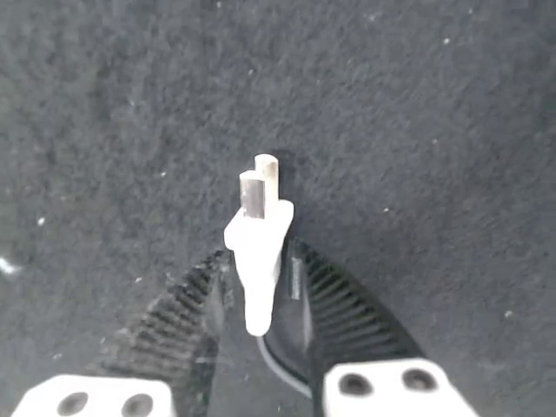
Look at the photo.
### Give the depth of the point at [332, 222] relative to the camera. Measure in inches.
Approx. 4.7 in

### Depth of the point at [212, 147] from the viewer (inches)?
Approx. 4.3 in

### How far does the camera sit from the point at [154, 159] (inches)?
Approx. 4.3 in

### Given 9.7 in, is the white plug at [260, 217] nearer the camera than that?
Yes

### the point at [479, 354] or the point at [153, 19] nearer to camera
The point at [153, 19]

